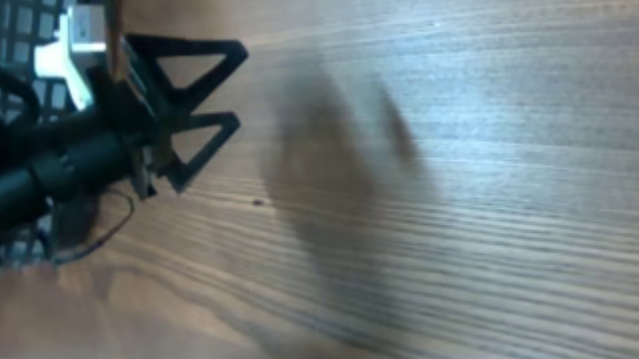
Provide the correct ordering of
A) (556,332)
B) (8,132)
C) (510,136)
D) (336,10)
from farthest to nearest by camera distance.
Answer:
(336,10) > (8,132) > (510,136) > (556,332)

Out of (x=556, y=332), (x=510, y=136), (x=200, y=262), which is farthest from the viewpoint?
(x=200, y=262)

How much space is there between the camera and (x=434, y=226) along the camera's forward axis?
46.1cm

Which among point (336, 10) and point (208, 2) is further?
point (208, 2)

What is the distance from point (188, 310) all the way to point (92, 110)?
0.870 feet

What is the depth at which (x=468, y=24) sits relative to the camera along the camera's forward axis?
17.76 inches

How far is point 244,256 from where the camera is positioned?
609mm

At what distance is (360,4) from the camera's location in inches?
20.78

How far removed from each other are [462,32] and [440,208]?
0.127 m

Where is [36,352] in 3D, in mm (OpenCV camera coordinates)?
(-348, 218, 886)

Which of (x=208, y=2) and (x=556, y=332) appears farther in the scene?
(x=208, y=2)

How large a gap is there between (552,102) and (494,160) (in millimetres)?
56

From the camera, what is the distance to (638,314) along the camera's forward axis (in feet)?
1.156

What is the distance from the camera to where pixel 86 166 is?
45.5 centimetres

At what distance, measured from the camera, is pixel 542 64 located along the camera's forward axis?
0.407m

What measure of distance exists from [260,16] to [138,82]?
20.8 cm

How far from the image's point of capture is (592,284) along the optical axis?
0.374 m

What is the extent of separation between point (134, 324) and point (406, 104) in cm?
41.3

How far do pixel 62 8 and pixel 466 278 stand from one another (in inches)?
22.05

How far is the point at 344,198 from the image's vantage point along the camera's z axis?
52.6 cm

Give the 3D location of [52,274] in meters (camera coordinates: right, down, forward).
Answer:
(-0.322, 0.118, 0.869)

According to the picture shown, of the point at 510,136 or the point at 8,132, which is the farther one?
the point at 8,132

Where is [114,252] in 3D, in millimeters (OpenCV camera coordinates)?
(-220, 81, 767)
